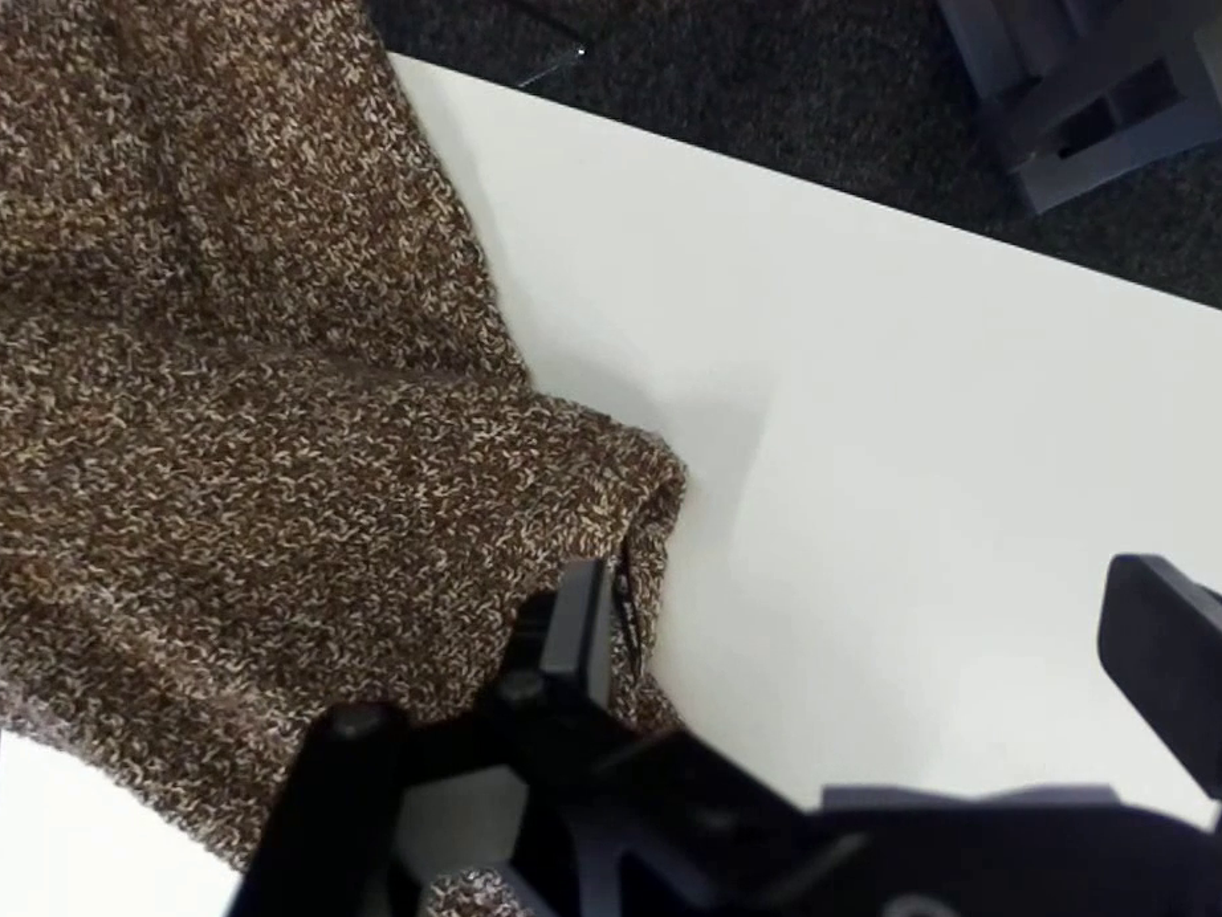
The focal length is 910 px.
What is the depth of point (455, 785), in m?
0.10
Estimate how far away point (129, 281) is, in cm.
37.7
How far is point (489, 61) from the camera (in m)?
1.11
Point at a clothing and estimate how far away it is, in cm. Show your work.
Pixel: (223, 488)
Endpoints: (143, 798), (407, 107)
Size in the image = sqrt((407 - 143)^2 + (798 - 107)^2) = 740 px
Real size ≈ 28.8 cm
Depth = focal length * real size / size in the image = 910 * 28.8 / 740 = 35.4 cm
